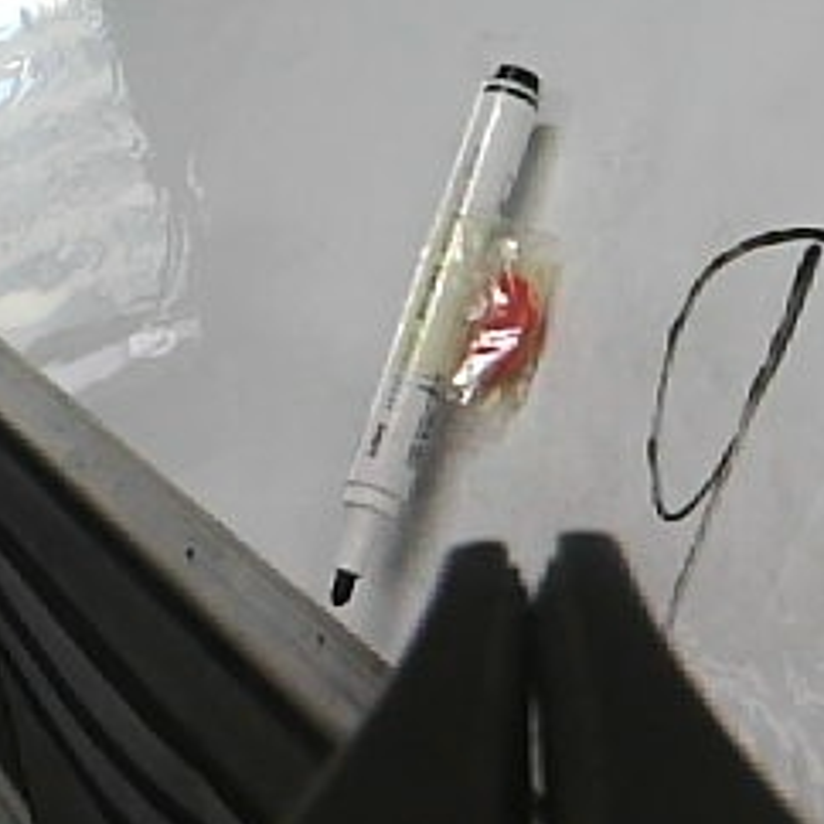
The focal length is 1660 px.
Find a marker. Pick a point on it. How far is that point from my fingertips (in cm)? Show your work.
Where the fingertips would meet: pixel (533, 659), depth ≈ 11.7 cm
Marker: pixel (430, 328), depth ≈ 38.6 cm
Ahead = object depth − fingertip depth = 38.6 − 11.7 = 26.9 cm
Right of the fingertips ≈ -2.2 cm
Down from the fingertips ≈ -0.3 cm
Total distance = √(ahead² + right² + down²) = √(26.9² + (-2.2)² + (-0.3)²) = 27.0 cm
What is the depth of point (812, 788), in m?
0.30
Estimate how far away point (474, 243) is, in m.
0.40
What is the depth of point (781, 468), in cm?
33.3
